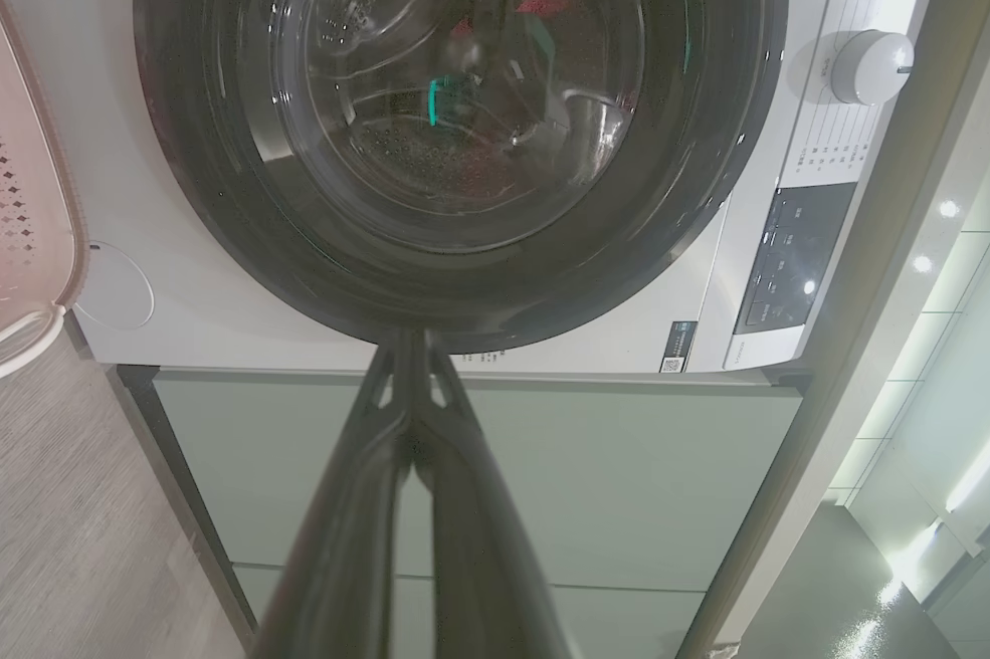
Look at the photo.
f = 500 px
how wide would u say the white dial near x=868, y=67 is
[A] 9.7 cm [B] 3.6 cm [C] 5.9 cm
C
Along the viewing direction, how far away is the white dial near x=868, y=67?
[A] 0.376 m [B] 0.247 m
A
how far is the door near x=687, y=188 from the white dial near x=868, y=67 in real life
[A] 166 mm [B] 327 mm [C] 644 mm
A
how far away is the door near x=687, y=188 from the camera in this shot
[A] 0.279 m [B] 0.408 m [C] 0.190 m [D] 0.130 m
B
